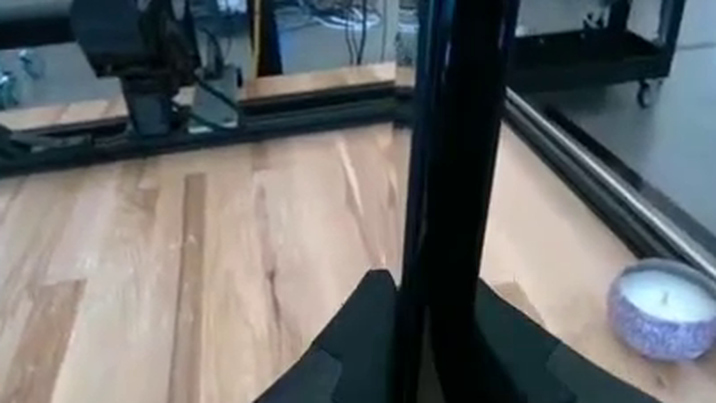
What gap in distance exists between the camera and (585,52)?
2314 mm

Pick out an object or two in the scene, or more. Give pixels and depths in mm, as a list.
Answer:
- thin black phone (452, 93): 71 mm
- small white candle (668, 311): 332 mm

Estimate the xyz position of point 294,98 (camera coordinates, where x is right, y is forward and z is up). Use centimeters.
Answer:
(-7.2, 65.6, 11.6)

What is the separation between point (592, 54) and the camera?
2293mm

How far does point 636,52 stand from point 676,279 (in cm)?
223.0

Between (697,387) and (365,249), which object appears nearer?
(697,387)

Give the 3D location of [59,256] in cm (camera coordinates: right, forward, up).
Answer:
(-23.9, 46.6, -4.4)

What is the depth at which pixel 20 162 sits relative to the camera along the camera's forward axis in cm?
58.2

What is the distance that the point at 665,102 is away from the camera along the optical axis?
2.345 meters

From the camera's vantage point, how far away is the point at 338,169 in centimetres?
55.6

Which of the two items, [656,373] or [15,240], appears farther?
[15,240]

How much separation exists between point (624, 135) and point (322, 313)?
2.038 meters

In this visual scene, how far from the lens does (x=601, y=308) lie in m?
0.381

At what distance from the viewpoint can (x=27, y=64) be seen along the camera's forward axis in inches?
112.97

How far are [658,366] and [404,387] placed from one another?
1.039 feet

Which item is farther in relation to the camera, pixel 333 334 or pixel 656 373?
pixel 656 373

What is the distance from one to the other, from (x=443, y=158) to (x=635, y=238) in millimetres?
404

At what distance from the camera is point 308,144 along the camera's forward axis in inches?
23.70
